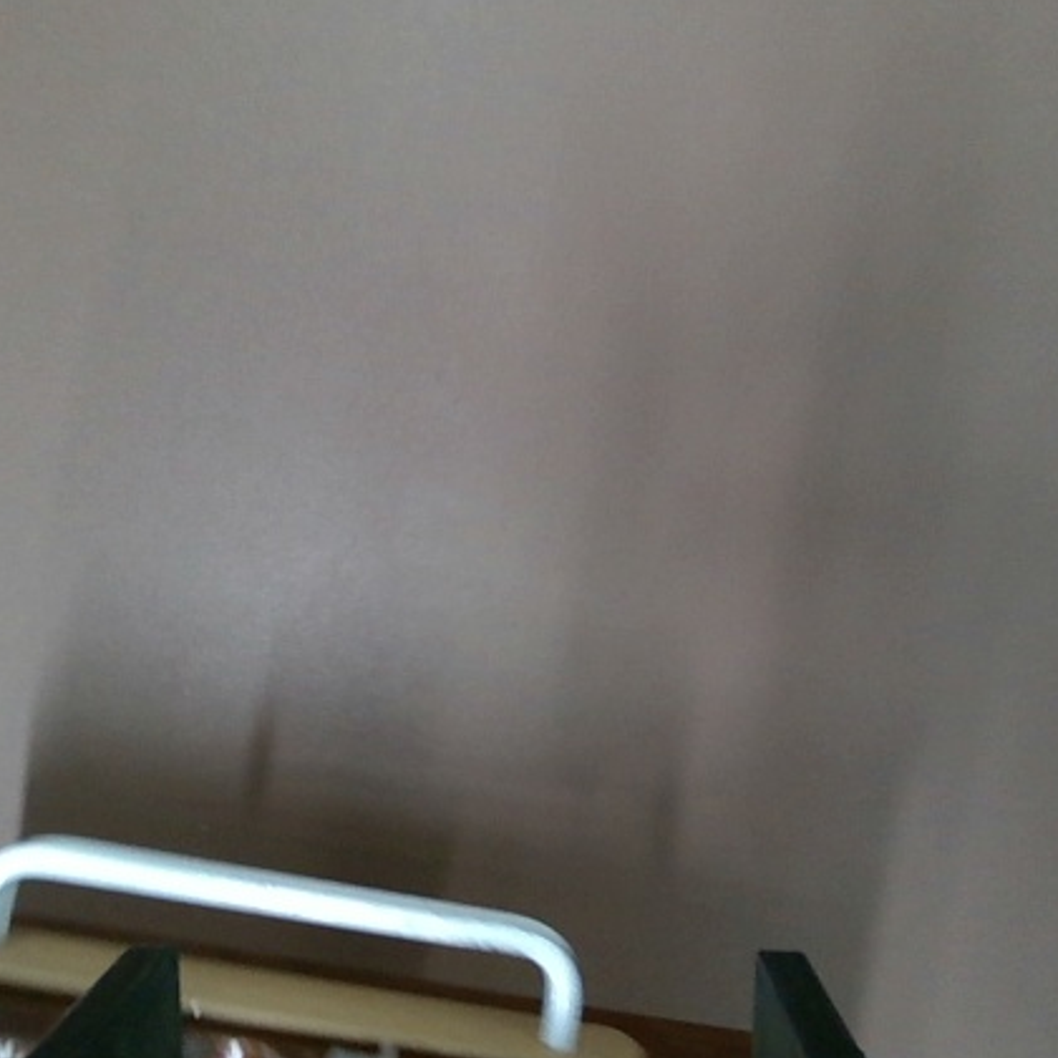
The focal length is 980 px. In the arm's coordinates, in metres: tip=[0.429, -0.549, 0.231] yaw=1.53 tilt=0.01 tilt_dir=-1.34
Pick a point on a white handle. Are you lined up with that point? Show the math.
White handle: pixel (66, 860)
Spot straight below the gripper: (515, 702)
Offset right in the image: about -0.119 m
Offset up in the image: about -0.014 m
Image right, in the arm's axes = (cos(yaw), sin(yaw)) = (cos(1.53), sin(1.53)) = (0.041, 0.999)
Image up, in the arm's axes = (-sin(yaw), cos(yaw)) = (-0.999, 0.041)
Move = offset right * image right + offset up * image up = -0.119 * (0.041, 0.999) + (-0.014) * (-0.999, 0.041) = (0.009, -0.119) m
New position = tip + move = (0.429, -0.549) + (0.009, -0.119) = (0.438, -0.668) m
Length of the move = sqrt(0.009^2 + (-0.119)^2) = 0.119 m
Lined up (within 0.02 m)? 0.119 >= 0.02, so no
